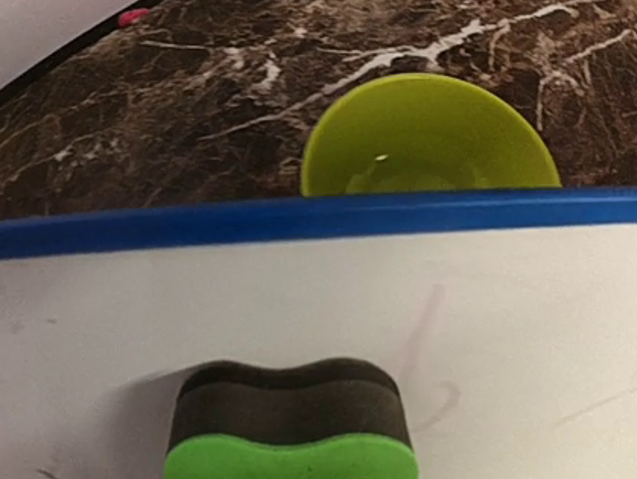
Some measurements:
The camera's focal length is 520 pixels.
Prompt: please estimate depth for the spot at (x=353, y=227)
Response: 7.6 cm

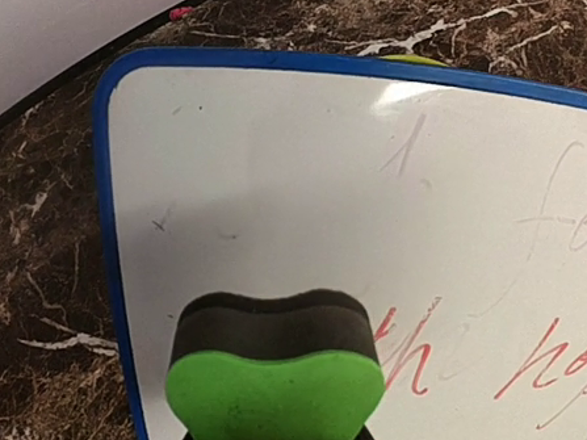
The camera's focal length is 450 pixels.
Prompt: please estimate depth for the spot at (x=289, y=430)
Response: 7.6 cm

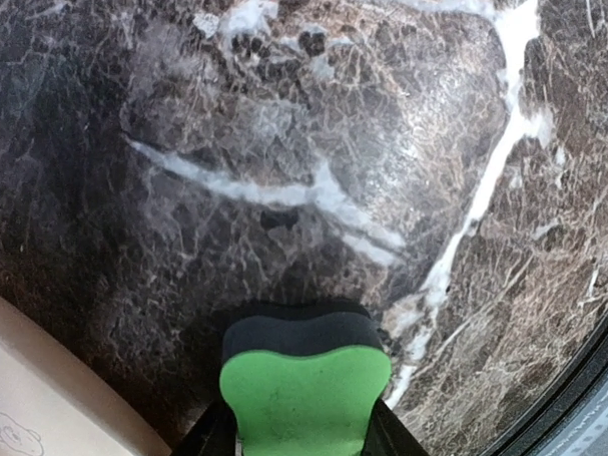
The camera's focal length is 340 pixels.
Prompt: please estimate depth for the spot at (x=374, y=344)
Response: 7.2 cm

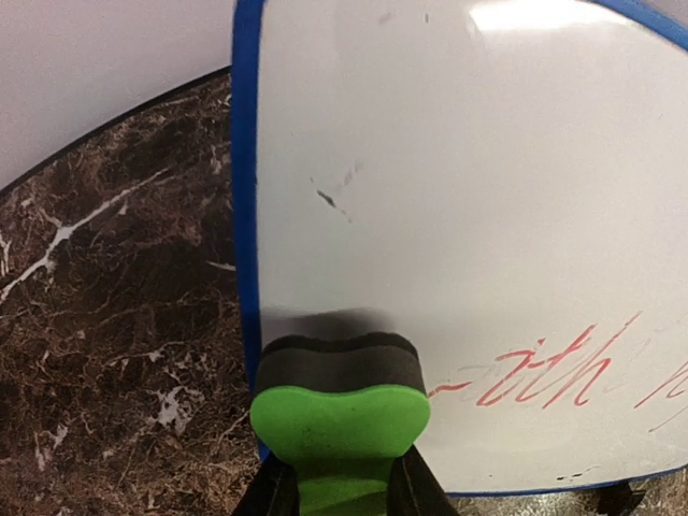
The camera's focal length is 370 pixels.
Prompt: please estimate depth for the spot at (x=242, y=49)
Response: 6.1 cm

